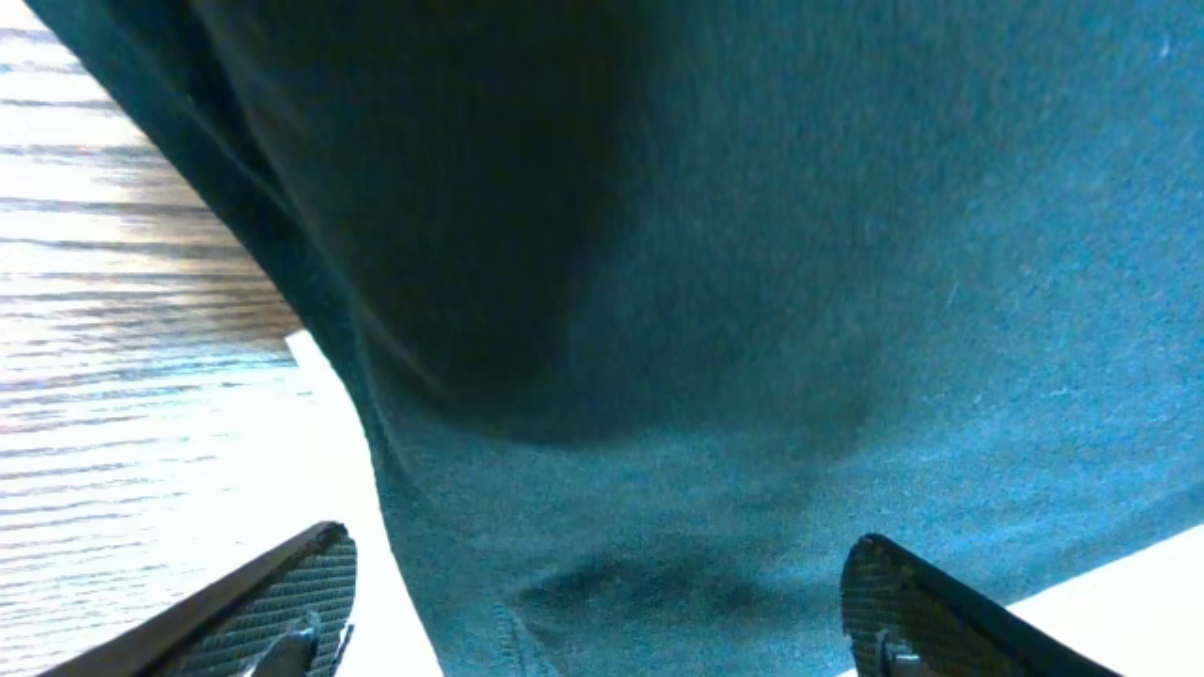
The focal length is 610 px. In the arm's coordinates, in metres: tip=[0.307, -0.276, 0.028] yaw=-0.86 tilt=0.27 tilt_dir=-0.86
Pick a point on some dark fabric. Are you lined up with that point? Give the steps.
Dark fabric: at (715, 283)
Going straight down, the gripper lands at: (560, 450)
Error right in the picture ≈ 0.029 m
Error up in the picture ≈ 0.033 m
Picture right, in the arm's axes = (cos(yaw), sin(yaw)) = (cos(-0.86), sin(-0.86)) = (0.652, -0.758)
Picture up, in the arm's axes = (-sin(yaw), cos(yaw)) = (0.758, 0.652)
Move = error right * picture right + error up * picture up = 0.029 * (0.652, -0.758) + 0.033 * (0.758, 0.652) = (0.044, 0.000) m
New position = tip + move = (0.307, -0.276) + (0.044, 0.000) = (0.351, -0.276) m
Length of the move = sqrt(0.044^2 + 0.000^2) = 0.044 m
Lined up (within 0.02 m)? 0.044 >= 0.02, so no
